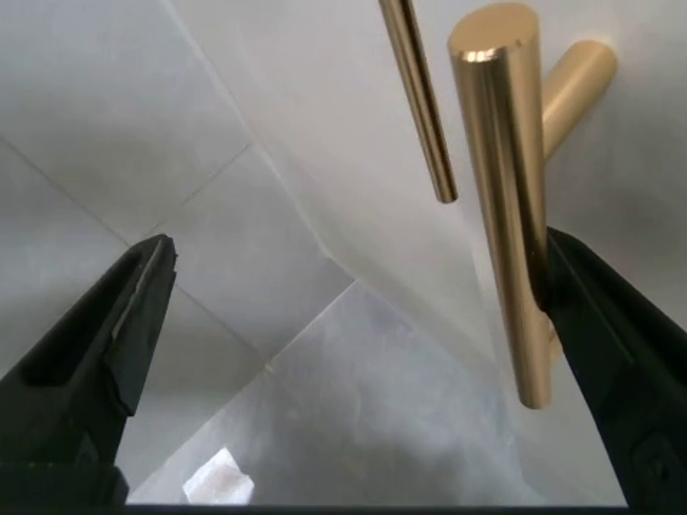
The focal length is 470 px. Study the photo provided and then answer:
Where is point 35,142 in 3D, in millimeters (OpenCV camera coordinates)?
(-384, -144, 556)

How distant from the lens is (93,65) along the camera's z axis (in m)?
0.546

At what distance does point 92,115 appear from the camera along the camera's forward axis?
57.5 cm

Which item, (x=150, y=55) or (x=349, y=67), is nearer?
(x=349, y=67)

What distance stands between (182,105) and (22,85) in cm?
18.8

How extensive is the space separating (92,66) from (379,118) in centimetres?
39.5

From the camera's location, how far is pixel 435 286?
23.24 inches

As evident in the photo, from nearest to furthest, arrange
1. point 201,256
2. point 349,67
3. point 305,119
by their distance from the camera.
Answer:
point 349,67 → point 305,119 → point 201,256

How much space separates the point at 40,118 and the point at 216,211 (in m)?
0.272

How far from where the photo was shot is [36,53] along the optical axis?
1.675ft

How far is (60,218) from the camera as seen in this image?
2.028 ft

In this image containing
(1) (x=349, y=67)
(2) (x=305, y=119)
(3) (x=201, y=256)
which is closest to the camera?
(1) (x=349, y=67)

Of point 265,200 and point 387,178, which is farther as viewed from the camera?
point 265,200

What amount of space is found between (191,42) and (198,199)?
0.226 m

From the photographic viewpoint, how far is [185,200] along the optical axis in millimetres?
703

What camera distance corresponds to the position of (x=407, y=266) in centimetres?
62.0

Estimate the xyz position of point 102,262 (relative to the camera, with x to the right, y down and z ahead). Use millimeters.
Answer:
(-364, 8, 681)

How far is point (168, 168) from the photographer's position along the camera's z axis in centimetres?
66.3

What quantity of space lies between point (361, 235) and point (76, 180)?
397 millimetres

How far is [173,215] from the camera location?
706 mm

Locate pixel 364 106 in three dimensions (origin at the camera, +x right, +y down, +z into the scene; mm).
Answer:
(16, -122, 377)

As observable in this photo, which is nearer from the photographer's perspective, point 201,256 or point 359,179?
point 359,179

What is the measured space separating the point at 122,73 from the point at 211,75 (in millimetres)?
112
